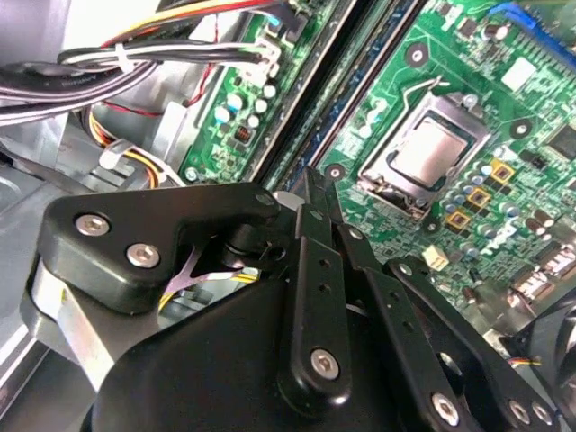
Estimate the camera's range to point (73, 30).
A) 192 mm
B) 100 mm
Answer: A
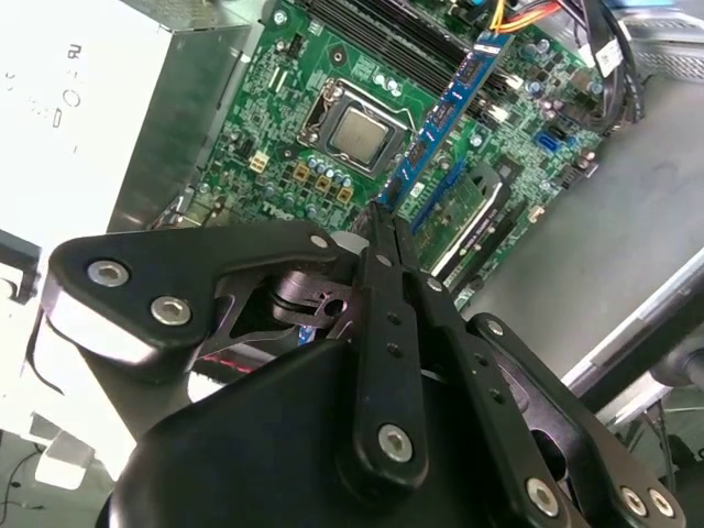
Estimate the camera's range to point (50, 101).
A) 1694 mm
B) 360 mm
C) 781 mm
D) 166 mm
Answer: D
